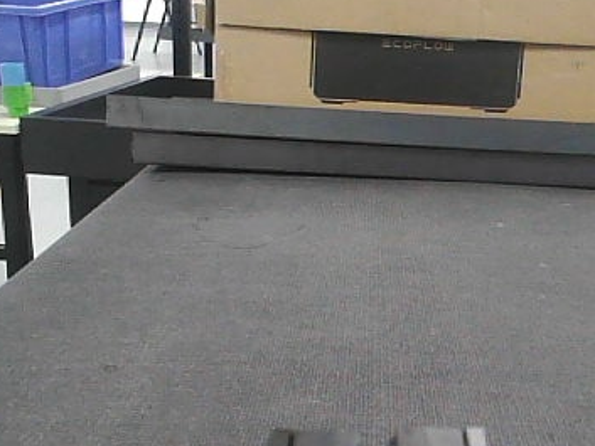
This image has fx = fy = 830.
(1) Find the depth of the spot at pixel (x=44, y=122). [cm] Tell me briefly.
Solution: Roughly 132.7 cm.
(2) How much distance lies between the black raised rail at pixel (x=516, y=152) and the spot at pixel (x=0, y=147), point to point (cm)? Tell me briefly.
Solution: I get 82.4 cm.
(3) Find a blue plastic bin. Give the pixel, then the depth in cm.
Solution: (x=0, y=31), 146.4 cm
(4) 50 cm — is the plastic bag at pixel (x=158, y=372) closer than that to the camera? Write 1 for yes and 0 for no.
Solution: I'd need a view that shows the plastic bag, and this one doesn't.
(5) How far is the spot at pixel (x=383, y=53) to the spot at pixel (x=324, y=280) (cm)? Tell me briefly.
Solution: They're about 38.0 cm apart.
